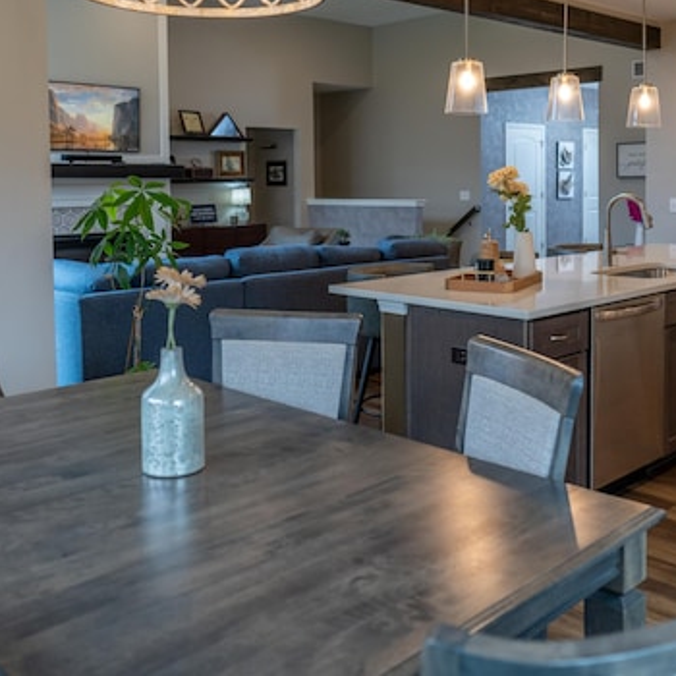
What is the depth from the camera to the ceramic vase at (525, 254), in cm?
397.7
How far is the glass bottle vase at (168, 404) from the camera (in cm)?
174.9
